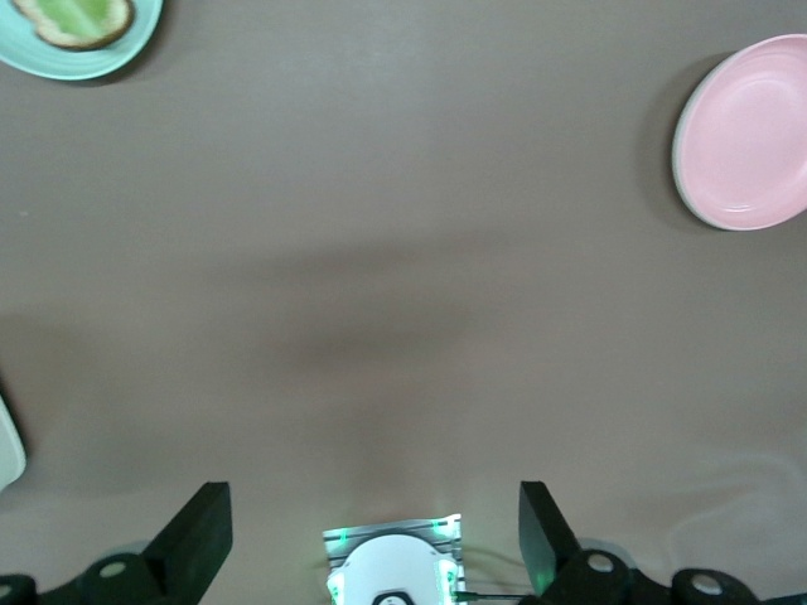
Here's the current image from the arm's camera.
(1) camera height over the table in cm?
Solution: 54.7
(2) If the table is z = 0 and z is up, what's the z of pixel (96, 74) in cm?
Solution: 2.4
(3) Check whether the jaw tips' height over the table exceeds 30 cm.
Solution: Yes
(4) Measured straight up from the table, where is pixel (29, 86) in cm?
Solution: 0.0
